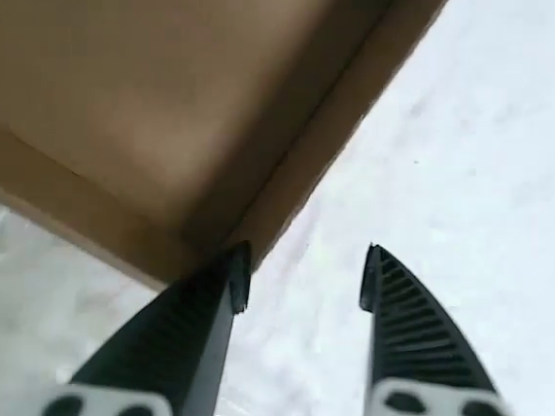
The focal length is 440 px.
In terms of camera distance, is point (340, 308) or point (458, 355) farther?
point (340, 308)

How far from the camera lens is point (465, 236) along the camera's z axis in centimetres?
19.3

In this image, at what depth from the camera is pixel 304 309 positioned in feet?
0.65

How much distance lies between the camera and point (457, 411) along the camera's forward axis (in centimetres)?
7.4

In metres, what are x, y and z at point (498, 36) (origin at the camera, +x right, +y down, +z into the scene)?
(0.089, -0.069, 0.177)

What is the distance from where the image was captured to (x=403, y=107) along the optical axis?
181 mm

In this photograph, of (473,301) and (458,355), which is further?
(473,301)

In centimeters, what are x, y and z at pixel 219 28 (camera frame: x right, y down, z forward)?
(-2.2, -6.8, 16.8)

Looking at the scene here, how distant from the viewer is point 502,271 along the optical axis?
198 mm

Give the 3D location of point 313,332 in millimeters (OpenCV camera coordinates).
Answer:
(16, 57, 200)

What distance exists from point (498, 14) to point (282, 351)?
16.9 centimetres

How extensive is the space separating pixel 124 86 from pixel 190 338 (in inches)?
4.33

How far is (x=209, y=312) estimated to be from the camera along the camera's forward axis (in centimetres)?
10.5

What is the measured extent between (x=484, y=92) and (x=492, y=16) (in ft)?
0.10

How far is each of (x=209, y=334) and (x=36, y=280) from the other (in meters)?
0.13

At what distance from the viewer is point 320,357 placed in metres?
0.20

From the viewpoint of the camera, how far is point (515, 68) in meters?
0.18

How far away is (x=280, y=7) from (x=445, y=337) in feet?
0.44

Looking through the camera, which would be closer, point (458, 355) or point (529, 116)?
point (458, 355)

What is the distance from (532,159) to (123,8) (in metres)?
0.17

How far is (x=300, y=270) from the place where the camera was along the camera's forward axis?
194mm
